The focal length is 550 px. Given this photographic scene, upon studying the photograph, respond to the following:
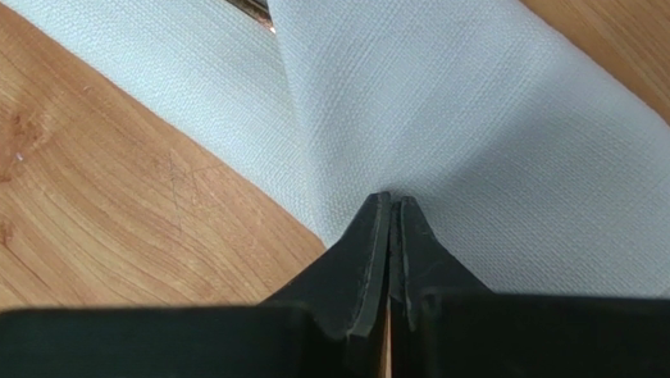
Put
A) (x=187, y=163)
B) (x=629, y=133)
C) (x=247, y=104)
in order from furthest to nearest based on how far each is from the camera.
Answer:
(x=187, y=163)
(x=247, y=104)
(x=629, y=133)

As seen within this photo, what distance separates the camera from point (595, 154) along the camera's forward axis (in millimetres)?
127

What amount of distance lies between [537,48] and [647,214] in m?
0.05

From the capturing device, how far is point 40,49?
0.18 metres

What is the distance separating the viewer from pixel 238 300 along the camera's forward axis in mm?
180

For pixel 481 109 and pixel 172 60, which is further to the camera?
pixel 172 60

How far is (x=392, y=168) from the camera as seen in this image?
138 millimetres

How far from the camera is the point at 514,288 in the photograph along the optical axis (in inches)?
5.27

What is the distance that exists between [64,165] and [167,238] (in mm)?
41

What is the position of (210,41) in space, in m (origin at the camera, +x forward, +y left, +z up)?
(0.150, 0.033, 0.040)

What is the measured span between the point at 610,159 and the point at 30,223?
17.8 cm

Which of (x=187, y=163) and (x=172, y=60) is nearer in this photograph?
(x=172, y=60)

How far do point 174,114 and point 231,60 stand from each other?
23 mm

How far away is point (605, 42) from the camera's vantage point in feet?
0.46

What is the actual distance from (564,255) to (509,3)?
2.52 inches

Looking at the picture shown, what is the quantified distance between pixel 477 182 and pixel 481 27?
38mm

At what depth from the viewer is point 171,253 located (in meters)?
0.18

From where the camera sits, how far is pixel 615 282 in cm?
12.8

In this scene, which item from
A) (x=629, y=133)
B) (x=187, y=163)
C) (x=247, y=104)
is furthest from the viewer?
(x=187, y=163)

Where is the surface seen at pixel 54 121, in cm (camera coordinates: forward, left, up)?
(18.2, 8.8, 2.2)

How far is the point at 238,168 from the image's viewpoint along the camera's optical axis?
15.7 centimetres

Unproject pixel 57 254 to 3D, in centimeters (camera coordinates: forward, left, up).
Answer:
(19.2, 9.0, -2.1)
